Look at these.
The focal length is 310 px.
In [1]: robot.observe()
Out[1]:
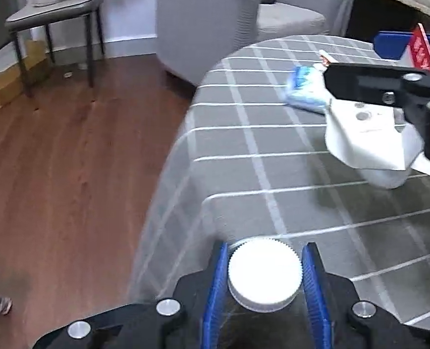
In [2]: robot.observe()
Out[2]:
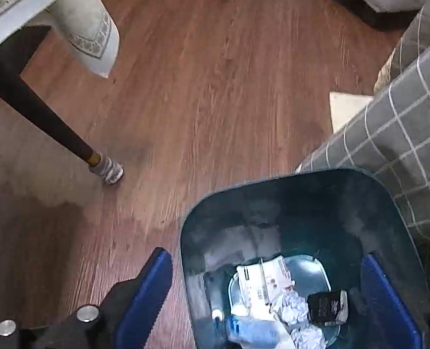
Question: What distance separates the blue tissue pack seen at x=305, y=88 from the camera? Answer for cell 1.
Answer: 9.4 inches

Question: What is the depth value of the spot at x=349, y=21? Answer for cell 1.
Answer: 52.7 inches

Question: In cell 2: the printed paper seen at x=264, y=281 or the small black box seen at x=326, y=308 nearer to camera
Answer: The small black box

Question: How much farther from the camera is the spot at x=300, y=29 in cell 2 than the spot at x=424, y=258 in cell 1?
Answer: 29.5 inches

